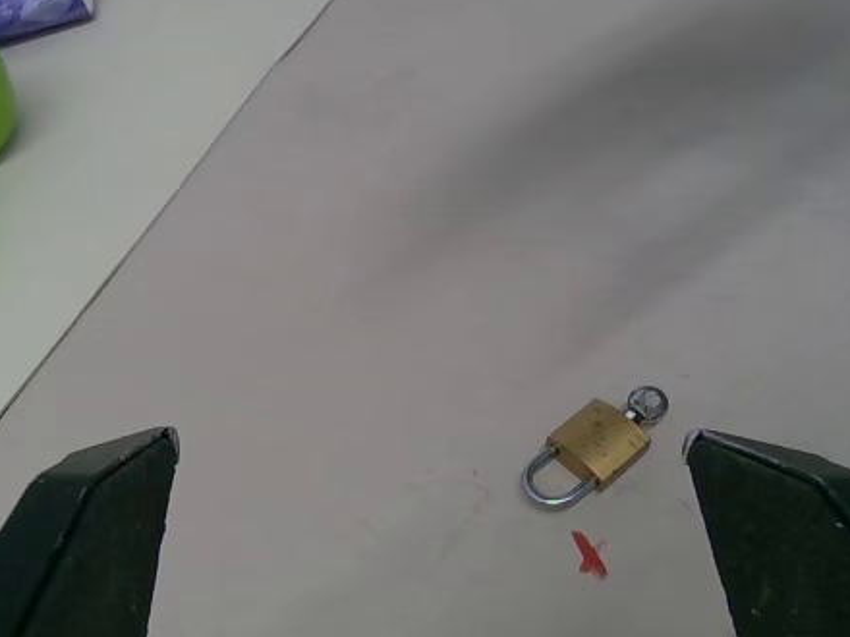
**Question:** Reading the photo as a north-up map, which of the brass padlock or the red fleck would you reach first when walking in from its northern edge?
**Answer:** the brass padlock

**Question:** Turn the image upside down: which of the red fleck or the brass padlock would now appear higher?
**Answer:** the red fleck

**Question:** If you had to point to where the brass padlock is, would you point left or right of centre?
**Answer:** right

